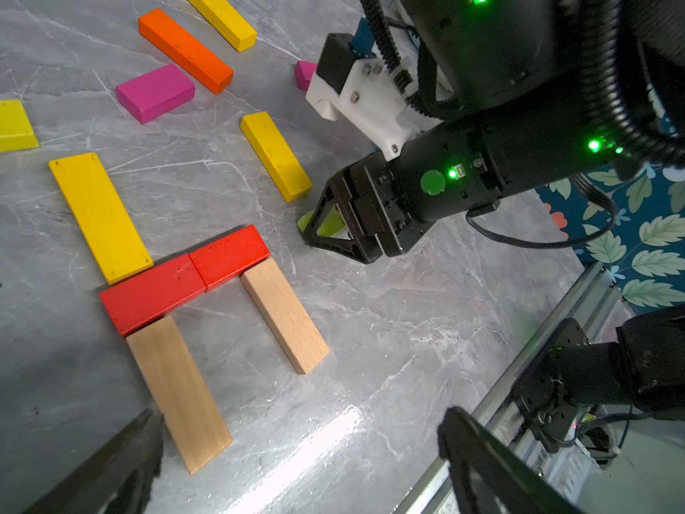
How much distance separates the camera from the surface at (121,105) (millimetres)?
Approx. 227 millimetres
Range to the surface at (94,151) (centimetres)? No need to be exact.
Approx. 20 centimetres
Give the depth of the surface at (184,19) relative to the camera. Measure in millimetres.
Approx. 295 millimetres
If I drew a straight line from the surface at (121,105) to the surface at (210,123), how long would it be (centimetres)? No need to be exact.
Approx. 7 centimetres
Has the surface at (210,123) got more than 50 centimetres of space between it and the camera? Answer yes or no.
No
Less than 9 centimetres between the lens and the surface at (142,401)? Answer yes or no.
No
